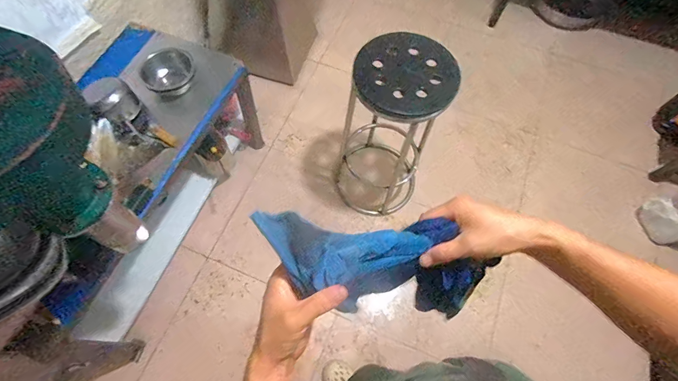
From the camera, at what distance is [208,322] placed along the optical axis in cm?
139.2

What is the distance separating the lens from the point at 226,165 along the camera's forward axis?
4.959 ft

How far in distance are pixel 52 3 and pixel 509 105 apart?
1.800m

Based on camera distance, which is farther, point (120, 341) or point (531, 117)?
point (531, 117)

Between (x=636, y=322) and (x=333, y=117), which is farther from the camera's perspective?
(x=333, y=117)

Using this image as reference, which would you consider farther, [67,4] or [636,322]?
[67,4]

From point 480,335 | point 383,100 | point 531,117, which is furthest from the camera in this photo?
point 531,117

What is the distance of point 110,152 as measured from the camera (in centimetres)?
71.8

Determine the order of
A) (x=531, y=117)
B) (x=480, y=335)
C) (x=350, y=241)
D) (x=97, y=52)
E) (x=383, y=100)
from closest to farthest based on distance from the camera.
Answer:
(x=350, y=241), (x=383, y=100), (x=97, y=52), (x=480, y=335), (x=531, y=117)

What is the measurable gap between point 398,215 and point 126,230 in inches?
42.75

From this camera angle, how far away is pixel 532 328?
1348 mm

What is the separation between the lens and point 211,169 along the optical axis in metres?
1.482

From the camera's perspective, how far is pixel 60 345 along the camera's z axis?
1133 millimetres

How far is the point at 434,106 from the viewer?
1020mm

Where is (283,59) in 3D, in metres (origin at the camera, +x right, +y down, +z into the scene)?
(-0.290, -0.675, 1.851)

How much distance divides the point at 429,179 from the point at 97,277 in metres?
1.332

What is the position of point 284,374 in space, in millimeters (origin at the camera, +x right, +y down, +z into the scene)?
(-59, 200, 385)

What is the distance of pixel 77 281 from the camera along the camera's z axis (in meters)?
1.024

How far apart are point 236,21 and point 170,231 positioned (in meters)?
1.056

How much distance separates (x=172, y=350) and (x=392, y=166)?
1.182m

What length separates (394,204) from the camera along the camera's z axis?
5.157 feet

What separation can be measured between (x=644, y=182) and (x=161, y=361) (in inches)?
85.34

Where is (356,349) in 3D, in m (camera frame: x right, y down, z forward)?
(0.067, 0.612, 1.373)
